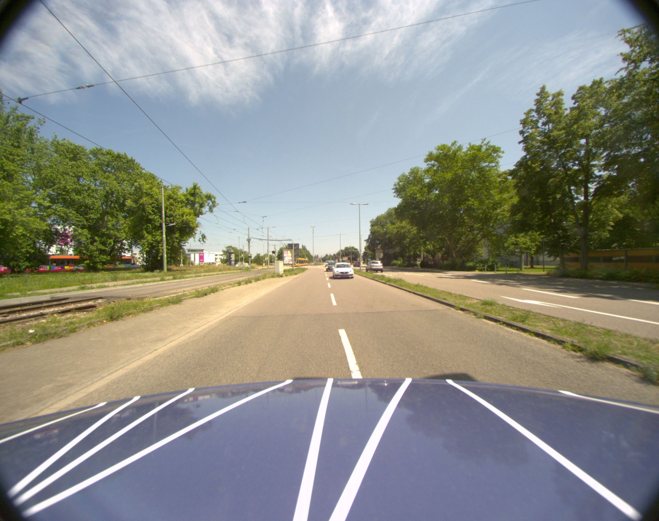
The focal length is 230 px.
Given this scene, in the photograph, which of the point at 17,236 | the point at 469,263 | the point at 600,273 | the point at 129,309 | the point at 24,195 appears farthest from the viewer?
the point at 469,263

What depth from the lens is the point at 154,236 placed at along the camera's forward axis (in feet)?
96.4

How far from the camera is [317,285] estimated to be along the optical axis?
53.5ft

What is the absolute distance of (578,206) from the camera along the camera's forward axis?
2020 centimetres

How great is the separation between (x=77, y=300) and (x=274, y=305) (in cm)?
950

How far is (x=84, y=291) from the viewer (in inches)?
488

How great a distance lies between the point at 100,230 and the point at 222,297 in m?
32.4

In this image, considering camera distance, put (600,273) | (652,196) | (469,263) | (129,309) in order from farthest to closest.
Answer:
(469,263) > (600,273) > (652,196) > (129,309)

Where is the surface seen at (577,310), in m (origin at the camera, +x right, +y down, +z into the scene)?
(7.92, 1.53, 7.43)

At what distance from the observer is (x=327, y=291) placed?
12.9m

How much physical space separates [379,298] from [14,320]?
506 inches

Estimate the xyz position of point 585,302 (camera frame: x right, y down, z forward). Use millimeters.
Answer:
(10094, 1547, 9167)

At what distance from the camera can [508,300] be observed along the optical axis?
30.7 feet

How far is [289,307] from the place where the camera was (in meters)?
8.54

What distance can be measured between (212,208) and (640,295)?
43.6 metres

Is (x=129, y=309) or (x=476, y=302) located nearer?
(x=129, y=309)

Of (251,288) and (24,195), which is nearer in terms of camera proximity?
(251,288)

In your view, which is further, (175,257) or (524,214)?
(175,257)

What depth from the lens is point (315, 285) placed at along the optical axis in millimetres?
16710

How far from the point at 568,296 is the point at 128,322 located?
1700 cm

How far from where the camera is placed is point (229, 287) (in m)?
14.1

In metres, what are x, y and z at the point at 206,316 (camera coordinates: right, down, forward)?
(-3.94, 1.68, 7.30)

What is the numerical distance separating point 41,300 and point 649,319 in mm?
21827
